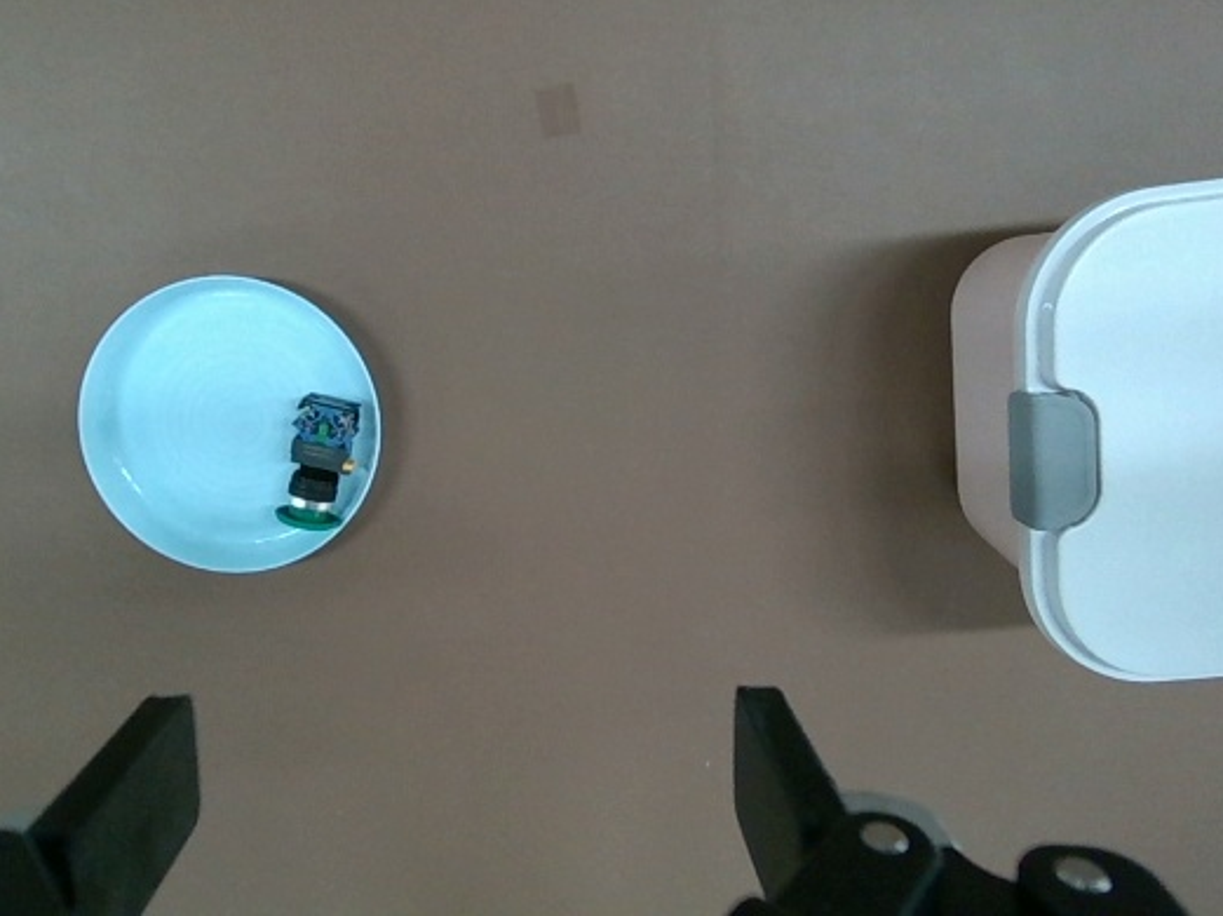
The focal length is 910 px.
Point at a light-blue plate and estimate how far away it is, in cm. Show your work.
Position in the image: (200, 374)
Edge pixels: (78, 423), (379, 423)
Apparent span = 379 − 78 = 301 px
Physical span ≈ 18.2 cm
Depth = focal length × physical span ÷ apparent span = 910 × 18.2 ÷ 301 = 55.0 cm
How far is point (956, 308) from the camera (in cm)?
54.2
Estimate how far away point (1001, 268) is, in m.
0.477
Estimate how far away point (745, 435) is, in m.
0.571
